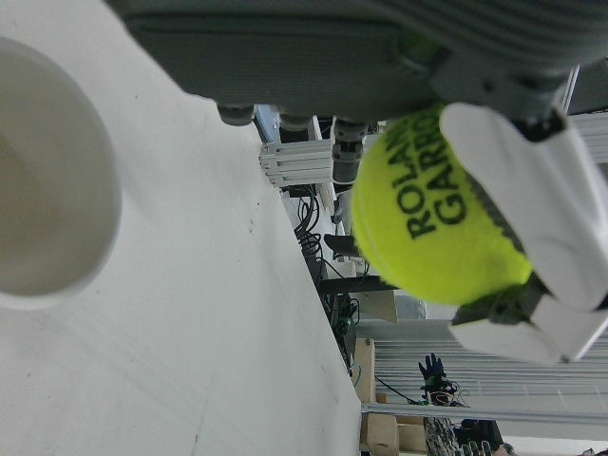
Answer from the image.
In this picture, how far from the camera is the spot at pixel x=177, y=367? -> about 0.414 meters
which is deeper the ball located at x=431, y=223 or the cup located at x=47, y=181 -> the cup
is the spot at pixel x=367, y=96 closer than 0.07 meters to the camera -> no
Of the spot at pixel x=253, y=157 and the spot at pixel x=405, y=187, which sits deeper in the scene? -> the spot at pixel x=253, y=157
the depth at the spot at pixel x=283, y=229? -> about 0.757 meters
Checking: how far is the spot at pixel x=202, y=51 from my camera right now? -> about 0.083 meters
